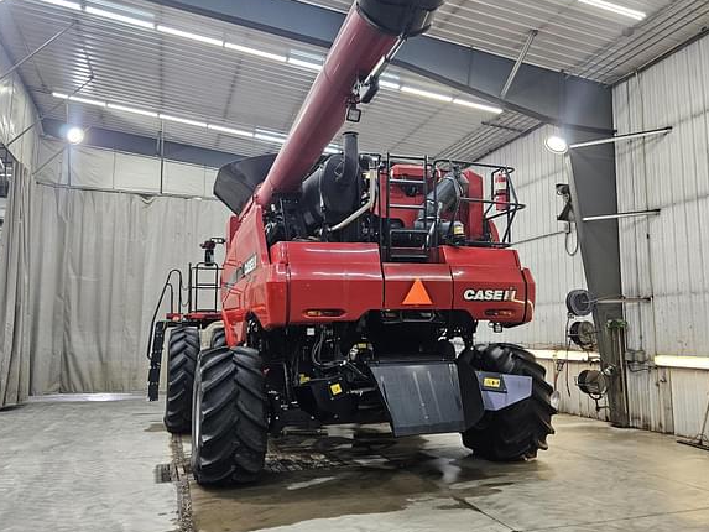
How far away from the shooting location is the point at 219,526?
3626 mm

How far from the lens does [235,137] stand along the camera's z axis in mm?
12603

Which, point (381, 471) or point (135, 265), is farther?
point (135, 265)

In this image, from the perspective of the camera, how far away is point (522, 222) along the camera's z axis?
36.2 ft

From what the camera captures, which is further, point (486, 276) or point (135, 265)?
point (135, 265)

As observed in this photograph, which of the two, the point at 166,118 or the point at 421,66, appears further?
the point at 166,118

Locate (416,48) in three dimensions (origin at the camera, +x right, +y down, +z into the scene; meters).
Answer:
(0.83, -2.93, 7.89)

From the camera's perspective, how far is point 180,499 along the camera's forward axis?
4.25 meters

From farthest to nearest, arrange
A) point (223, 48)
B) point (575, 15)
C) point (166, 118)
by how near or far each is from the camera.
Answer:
point (166, 118) → point (223, 48) → point (575, 15)

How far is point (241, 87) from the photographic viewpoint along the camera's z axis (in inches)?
395

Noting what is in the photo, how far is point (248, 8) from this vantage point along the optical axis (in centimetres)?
723

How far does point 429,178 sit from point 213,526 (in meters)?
3.29

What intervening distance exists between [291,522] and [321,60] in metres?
6.88

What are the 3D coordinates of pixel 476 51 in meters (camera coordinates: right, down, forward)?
(1.73, -3.04, 8.31)

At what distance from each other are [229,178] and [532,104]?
4530mm

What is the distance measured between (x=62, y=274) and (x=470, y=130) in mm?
8592

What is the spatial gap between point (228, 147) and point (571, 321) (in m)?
8.31

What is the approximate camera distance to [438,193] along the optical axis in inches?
212

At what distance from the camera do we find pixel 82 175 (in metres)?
12.7

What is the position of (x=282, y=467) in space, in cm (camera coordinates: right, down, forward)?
(-65, 182, 531)

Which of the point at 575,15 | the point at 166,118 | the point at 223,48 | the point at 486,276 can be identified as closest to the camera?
the point at 486,276

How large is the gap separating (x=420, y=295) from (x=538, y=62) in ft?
17.8

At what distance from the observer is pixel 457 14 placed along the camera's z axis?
7416 mm
